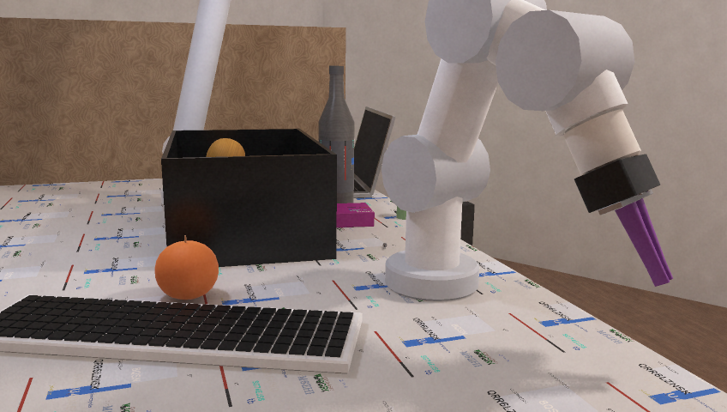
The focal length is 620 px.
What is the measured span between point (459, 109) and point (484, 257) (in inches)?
13.07

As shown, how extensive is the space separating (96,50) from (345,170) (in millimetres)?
738

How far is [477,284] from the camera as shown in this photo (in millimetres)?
861

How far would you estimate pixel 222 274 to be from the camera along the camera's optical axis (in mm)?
918

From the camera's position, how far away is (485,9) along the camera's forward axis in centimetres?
68.3

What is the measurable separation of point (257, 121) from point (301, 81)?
16.4cm

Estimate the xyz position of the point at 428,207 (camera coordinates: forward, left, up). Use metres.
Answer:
(0.802, -0.084, -0.002)

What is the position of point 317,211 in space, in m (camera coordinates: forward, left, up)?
(0.969, 0.072, -0.009)

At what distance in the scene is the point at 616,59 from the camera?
63.9 centimetres

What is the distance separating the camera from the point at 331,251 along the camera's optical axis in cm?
99.0

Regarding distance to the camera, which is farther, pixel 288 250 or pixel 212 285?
pixel 288 250

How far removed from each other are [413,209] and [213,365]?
12.71 inches

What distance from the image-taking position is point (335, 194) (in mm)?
970

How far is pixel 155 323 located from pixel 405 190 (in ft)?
1.15

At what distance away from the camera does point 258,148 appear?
1.29m

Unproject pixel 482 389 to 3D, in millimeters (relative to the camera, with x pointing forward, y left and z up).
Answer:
(604, -116, -179)

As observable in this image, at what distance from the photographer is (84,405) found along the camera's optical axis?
0.57 metres

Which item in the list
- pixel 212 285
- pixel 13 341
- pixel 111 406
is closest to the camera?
pixel 111 406

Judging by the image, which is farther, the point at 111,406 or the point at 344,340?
the point at 344,340

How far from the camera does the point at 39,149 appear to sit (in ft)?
5.05

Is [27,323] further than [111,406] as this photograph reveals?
Yes

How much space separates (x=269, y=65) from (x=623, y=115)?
3.930ft

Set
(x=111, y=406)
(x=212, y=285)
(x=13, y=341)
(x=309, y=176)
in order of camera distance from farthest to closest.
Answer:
(x=309, y=176), (x=212, y=285), (x=13, y=341), (x=111, y=406)
